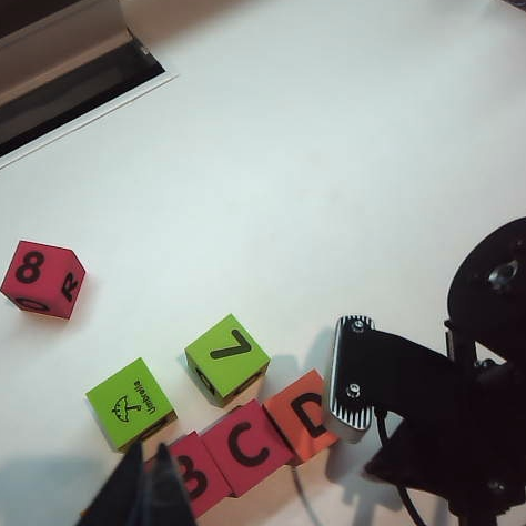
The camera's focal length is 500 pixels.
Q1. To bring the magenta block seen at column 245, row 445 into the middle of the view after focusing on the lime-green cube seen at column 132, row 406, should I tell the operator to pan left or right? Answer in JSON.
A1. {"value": "right"}

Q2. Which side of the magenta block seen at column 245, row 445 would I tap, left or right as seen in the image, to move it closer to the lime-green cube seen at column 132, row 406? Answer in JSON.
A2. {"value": "right"}

